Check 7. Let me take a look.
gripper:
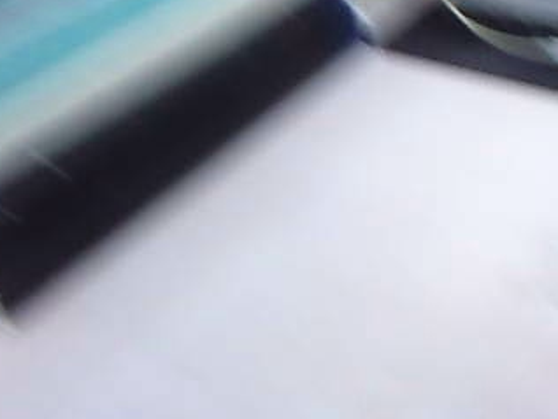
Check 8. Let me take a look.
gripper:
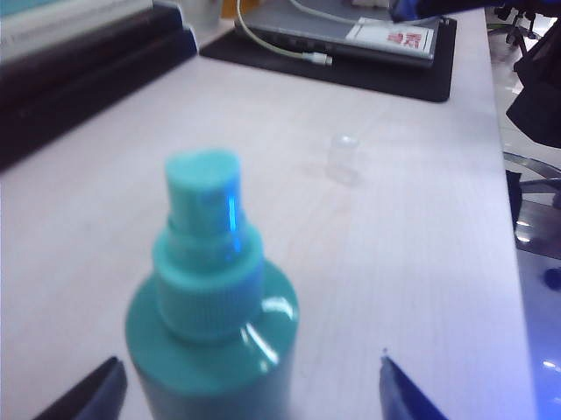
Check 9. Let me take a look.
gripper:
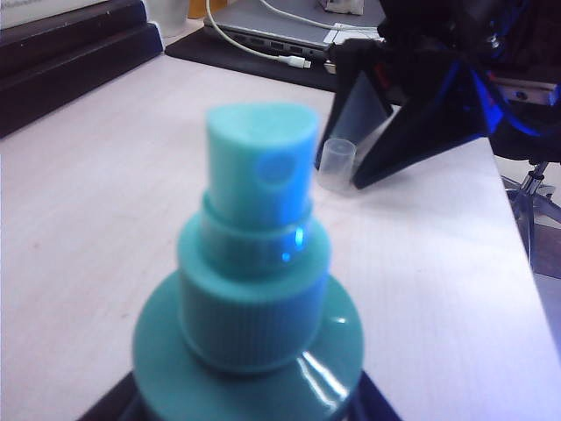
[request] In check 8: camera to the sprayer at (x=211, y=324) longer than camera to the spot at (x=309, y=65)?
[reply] no
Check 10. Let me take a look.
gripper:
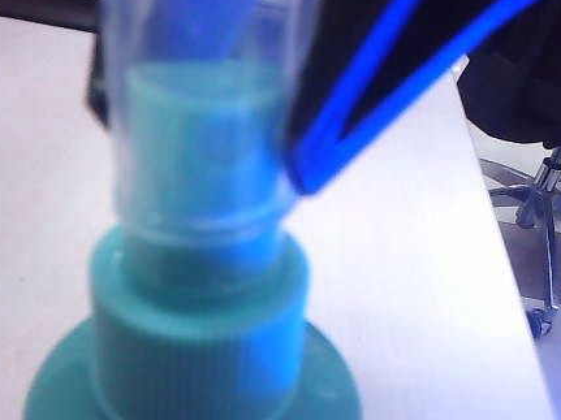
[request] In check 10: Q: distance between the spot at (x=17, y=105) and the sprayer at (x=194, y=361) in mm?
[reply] 245mm
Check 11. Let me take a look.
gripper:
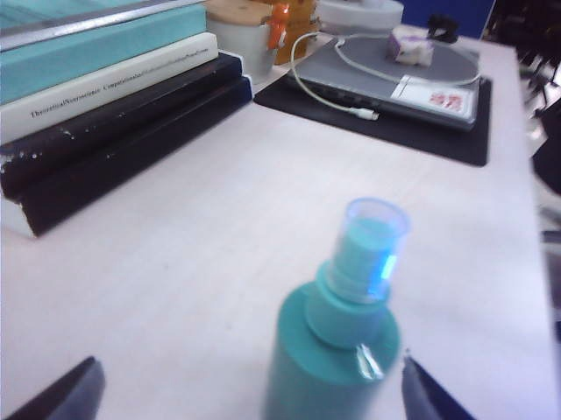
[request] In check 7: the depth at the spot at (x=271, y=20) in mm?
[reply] 465mm
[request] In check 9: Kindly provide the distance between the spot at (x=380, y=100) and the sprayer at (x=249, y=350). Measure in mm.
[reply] 217mm
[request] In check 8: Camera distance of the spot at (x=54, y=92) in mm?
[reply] 290mm
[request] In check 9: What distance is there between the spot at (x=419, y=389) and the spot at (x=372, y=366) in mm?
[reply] 18mm
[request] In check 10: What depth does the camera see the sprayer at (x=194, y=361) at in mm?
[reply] 65mm
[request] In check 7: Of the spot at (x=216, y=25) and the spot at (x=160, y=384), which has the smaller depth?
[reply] the spot at (x=160, y=384)
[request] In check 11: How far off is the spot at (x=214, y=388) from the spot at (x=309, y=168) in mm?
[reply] 211mm
